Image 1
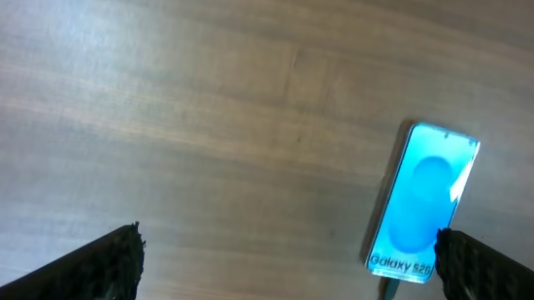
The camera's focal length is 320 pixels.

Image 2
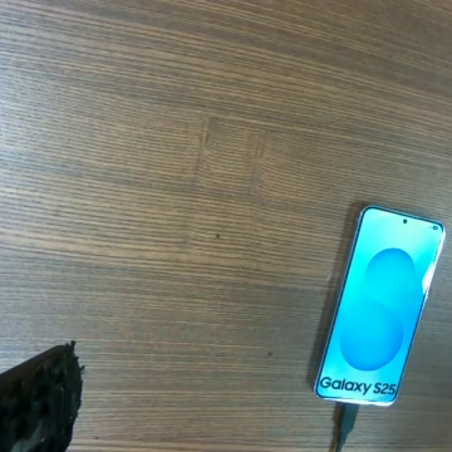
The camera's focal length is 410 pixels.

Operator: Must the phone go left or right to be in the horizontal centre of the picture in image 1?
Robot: left
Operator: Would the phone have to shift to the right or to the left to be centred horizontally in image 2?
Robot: left
